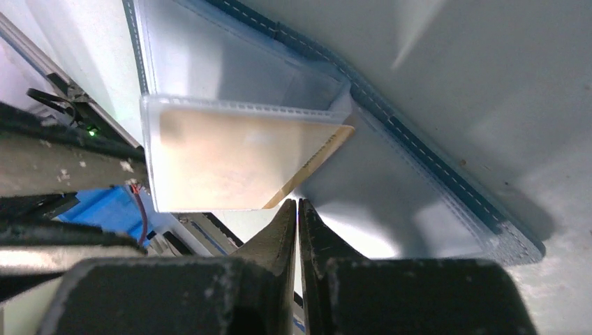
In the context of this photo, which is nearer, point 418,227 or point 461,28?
point 461,28

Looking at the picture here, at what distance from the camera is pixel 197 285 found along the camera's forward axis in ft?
0.106

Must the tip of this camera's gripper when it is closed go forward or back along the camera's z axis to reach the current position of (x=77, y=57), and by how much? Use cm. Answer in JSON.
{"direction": "forward", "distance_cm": 11.4}

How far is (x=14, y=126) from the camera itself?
7.8 cm

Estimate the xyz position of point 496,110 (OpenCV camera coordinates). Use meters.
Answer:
(0.047, -0.014, 0.071)

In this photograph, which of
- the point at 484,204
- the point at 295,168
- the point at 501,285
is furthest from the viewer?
the point at 295,168

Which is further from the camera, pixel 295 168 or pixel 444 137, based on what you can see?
pixel 295 168

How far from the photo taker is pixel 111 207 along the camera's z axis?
0.600 meters

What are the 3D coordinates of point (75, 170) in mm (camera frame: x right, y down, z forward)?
(-69, 1, 93)

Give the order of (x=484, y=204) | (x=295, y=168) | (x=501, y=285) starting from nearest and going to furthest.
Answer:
(x=501, y=285), (x=484, y=204), (x=295, y=168)

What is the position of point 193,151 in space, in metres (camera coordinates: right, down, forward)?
(-0.030, -0.005, 0.087)

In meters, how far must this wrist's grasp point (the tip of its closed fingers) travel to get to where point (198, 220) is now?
0.230

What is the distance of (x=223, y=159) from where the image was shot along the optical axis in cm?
9.4

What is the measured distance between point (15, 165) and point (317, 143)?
0.296 ft

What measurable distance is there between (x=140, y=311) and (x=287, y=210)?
9.2 cm

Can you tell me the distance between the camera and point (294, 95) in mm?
99

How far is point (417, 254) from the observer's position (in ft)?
0.400

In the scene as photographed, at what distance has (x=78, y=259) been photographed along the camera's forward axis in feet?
0.265

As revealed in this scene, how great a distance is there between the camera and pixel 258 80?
0.338ft

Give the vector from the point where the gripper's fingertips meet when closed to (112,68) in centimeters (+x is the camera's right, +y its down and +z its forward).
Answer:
(-13.9, -9.2, 7.4)

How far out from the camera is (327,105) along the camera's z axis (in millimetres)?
96

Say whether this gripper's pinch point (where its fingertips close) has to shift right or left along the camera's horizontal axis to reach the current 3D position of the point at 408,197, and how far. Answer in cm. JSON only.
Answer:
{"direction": "right", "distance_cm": 3.9}

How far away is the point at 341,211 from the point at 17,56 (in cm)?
56.1

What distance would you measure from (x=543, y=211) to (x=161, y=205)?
0.392 ft

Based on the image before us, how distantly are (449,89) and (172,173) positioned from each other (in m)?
0.083
